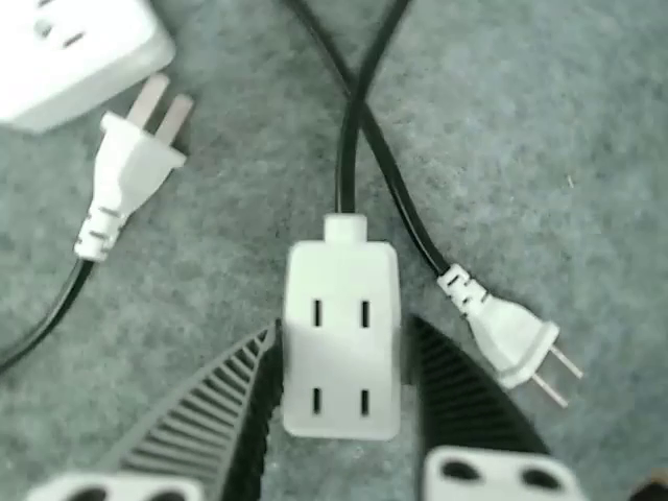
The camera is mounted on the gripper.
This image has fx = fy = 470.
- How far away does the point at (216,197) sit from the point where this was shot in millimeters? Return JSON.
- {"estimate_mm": 144}
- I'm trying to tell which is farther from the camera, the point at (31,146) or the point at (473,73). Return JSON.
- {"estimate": "point at (473,73)"}
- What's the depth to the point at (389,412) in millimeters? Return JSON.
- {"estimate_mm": 114}
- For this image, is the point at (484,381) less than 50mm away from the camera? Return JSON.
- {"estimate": false}
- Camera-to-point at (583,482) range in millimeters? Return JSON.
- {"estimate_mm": 161}
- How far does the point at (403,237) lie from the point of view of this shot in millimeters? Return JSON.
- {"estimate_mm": 154}
